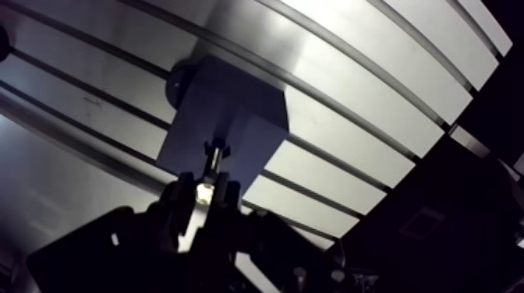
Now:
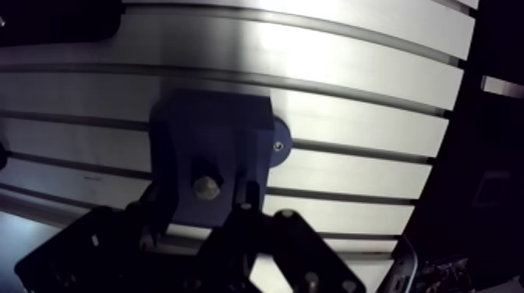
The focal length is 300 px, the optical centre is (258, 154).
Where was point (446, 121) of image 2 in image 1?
[413, 164]
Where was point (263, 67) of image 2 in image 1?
[290, 66]
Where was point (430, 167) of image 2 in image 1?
[384, 194]
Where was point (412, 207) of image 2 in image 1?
[357, 220]
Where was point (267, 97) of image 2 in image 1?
[282, 92]
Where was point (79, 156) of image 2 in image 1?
[88, 77]
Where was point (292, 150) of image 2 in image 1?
[284, 141]
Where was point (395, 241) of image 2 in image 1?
[332, 242]
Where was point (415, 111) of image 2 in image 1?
[392, 147]
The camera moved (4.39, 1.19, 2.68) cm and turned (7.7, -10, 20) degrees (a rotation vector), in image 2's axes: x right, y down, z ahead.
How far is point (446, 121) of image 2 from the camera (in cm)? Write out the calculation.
In image 1: (413, 164)
Lens distortion: too large to triangulate
Depth ≈ 24.0 cm
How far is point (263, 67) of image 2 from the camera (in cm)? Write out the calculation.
In image 1: (290, 66)
Lens distortion: small
Corrected for the turn = (290, 66) rotated by (-7.7, 10, -20) degrees = (316, 91)
Disparity in x = 316 - 263 = 53 px
Pixels from centre = 316 - 258 = 58 px
Depth = (focal length * move right - pixels from centre * move ahead) / disparity = (300 * 4.39 - 58 * 2.68) / 53 = (1317 - 155.44) / 53 = 1161.56 / 53 = 21.9 cm
